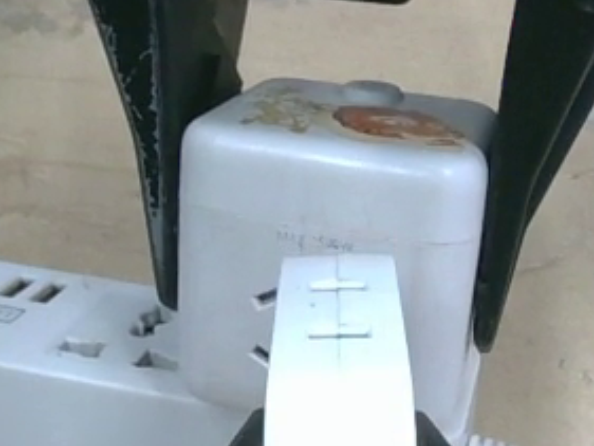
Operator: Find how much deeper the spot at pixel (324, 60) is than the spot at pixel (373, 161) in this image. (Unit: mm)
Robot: roughly 191 millimetres
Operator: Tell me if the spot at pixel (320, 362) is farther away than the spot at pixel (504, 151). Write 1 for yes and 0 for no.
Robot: 0
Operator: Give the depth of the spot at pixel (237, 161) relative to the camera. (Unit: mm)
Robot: roughly 166 millimetres
